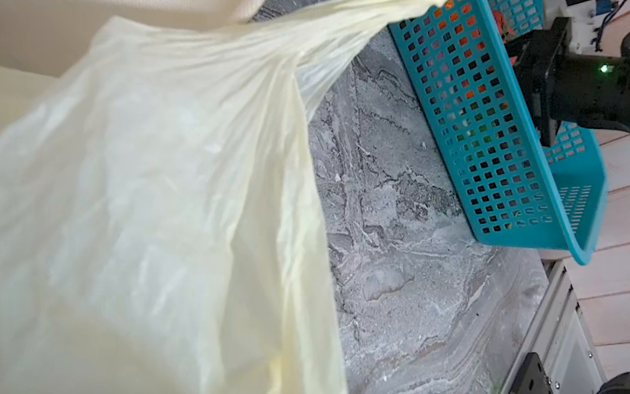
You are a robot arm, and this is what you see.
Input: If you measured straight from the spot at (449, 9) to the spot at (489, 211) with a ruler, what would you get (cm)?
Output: About 18.3 centimetres.
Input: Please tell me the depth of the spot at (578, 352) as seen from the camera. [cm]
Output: Looks like 57.1 centimetres.
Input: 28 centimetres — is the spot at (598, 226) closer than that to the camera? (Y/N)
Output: N.
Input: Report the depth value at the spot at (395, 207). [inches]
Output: Somewhere near 14.4 inches.
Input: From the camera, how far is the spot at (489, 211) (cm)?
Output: It's 41.6 centimetres away.
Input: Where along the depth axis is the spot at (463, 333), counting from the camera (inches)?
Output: Maybe 15.2 inches.
